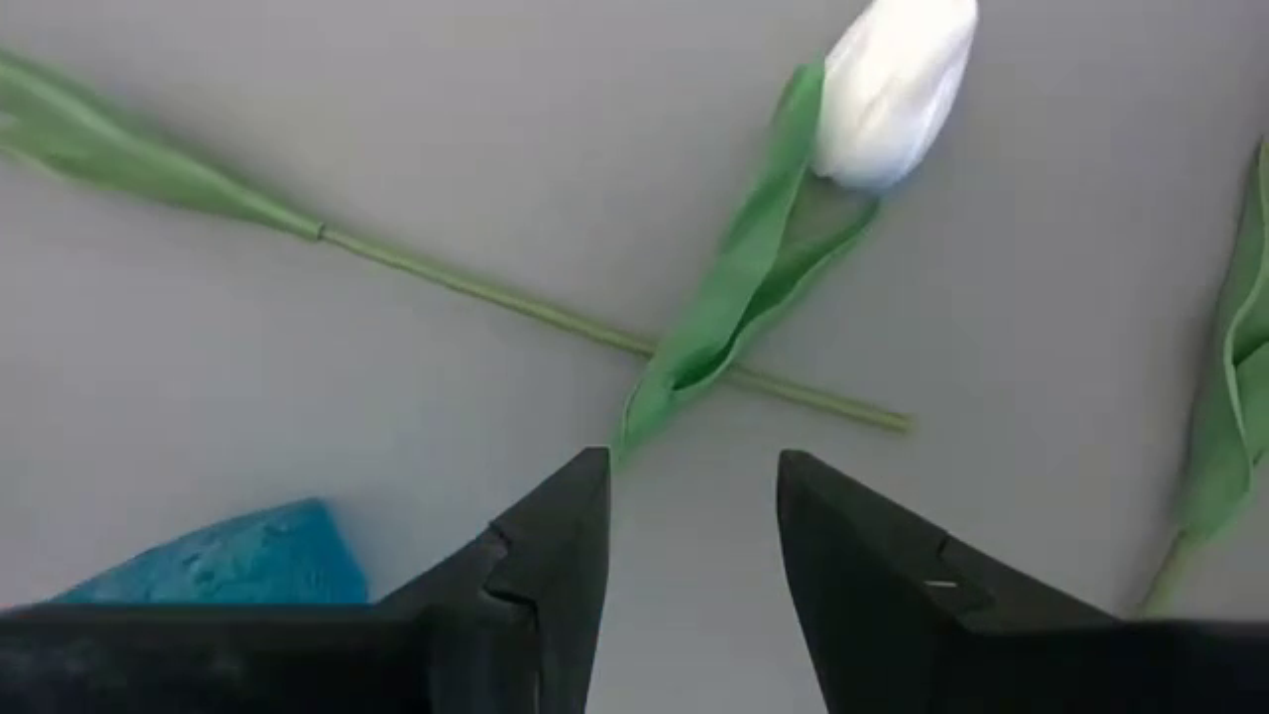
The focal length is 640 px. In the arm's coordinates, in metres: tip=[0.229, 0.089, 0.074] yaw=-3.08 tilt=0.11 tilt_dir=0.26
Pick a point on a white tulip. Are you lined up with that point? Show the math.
White tulip: at (897, 84)
Spot straight below the gripper: (704, 343)
Error right in the image ≈ 0.038 m
Error up in the image ≈ 0.063 m
Image right, in the arm's axes = (cos(yaw), sin(yaw)) = (cos(-3.08), sin(-3.08)) = (-0.998, -0.062)
Image up, in the arm's axes = (-sin(yaw), cos(yaw)) = (0.062, -0.998)
Move = error right × image right + error up × image up = 0.038 × (-0.998, -0.062) + 0.063 × (0.062, -0.998) = (-0.034, -0.065) m
New position = tip + move = (0.229, 0.089) + (-0.034, -0.065) = (0.195, 0.024) m
Length of the move = √((-0.034)² + (-0.065)²) = 0.073 m
Lined up (within 0.02 m)? 0.073 ≥ 0.02, so no
